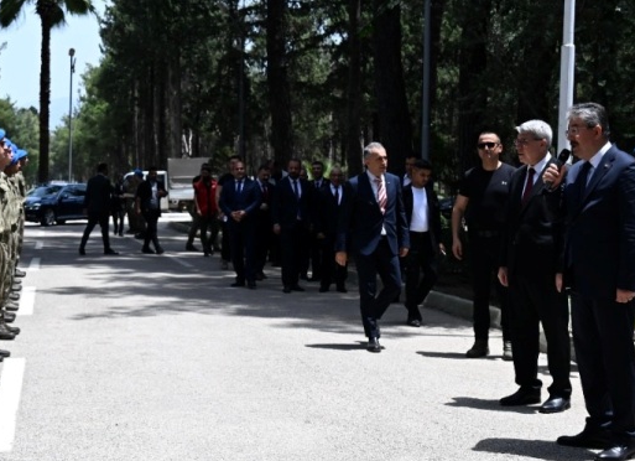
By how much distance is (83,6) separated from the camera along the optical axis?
53.5m

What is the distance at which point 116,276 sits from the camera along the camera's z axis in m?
20.6

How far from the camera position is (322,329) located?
44.9ft

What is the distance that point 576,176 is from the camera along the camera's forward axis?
8296 millimetres

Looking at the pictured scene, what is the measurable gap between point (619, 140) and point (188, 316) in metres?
6.58

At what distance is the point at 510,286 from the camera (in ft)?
30.6

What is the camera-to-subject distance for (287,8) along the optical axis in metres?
52.7

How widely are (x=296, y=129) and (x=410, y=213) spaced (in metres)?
48.8

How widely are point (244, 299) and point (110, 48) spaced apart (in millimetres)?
56606

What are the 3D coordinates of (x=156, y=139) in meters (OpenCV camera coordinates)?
(-9.20, -5.23, 69.79)

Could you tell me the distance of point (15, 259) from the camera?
52.0ft

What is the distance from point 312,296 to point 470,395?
27.7 feet

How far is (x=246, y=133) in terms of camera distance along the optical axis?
191 ft

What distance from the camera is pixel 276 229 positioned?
19966 mm

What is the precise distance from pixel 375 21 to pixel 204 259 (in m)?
6.99

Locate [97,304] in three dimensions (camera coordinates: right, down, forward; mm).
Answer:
(-2902, 976, 15999)

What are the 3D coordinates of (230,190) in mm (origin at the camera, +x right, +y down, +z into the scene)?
(-1442, -670, 20392)
